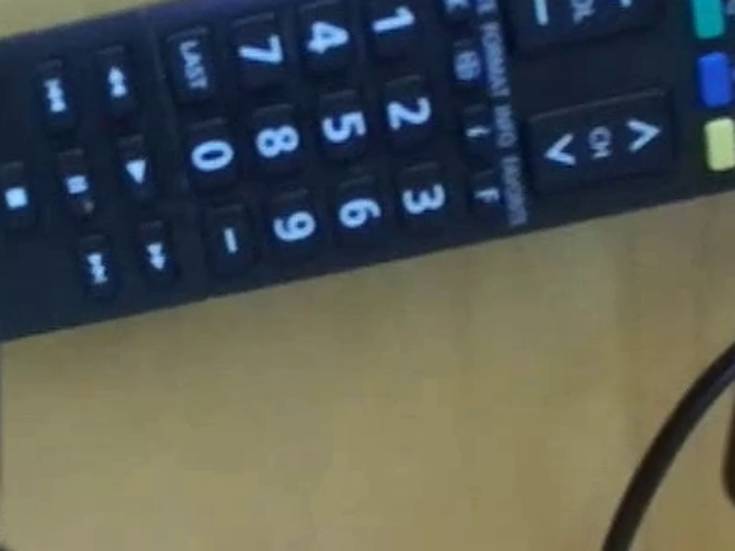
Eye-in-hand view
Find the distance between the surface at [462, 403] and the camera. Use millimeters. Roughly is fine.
approximately 260 millimeters
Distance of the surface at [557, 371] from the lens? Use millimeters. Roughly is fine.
approximately 262 millimeters
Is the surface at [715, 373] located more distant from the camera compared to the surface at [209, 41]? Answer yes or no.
yes
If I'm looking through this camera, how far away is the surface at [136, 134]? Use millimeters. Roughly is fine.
approximately 213 millimeters
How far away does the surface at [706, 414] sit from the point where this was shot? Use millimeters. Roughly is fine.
approximately 265 millimeters
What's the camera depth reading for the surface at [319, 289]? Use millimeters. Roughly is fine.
approximately 248 millimeters
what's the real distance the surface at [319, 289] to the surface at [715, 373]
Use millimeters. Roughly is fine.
approximately 73 millimeters
